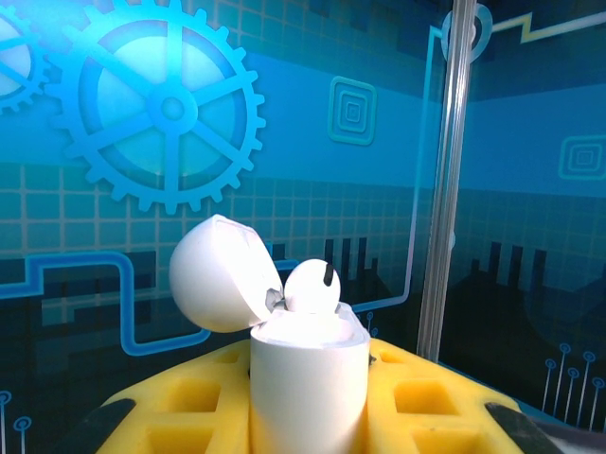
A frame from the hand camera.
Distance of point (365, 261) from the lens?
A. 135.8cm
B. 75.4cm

B

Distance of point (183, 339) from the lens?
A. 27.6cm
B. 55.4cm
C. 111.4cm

B

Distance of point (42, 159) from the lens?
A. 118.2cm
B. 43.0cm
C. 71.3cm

B

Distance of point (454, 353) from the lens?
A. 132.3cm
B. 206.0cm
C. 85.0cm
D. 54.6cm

C

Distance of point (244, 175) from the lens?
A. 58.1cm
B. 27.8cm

A

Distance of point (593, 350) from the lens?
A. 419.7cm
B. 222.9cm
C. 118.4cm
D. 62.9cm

D

